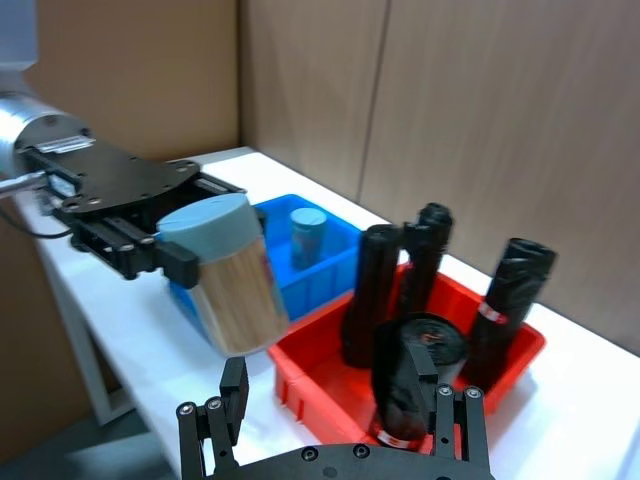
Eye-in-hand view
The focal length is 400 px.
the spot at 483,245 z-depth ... 60 cm
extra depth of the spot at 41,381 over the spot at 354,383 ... 46 cm
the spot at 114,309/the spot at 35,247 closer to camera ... the spot at 114,309
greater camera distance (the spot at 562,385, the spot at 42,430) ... the spot at 42,430
